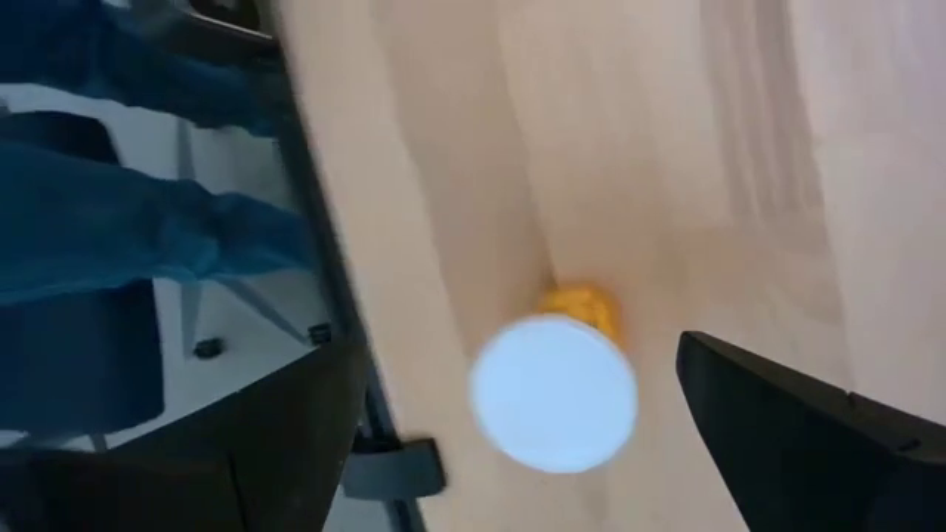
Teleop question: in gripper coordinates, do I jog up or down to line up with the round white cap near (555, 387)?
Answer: down
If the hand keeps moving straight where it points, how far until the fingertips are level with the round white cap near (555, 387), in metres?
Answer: 0.017
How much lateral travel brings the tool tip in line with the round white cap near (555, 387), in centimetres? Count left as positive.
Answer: -1.2
